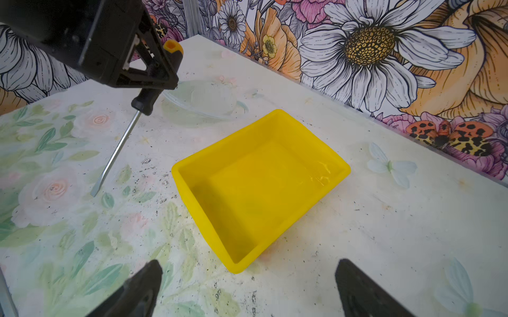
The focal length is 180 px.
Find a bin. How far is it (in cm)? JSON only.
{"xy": [264, 186], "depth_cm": 34.5}
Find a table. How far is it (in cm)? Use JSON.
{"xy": [385, 233], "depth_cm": 31.3}
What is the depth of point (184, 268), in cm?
27.2
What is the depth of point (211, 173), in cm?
34.4
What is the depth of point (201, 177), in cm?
33.2
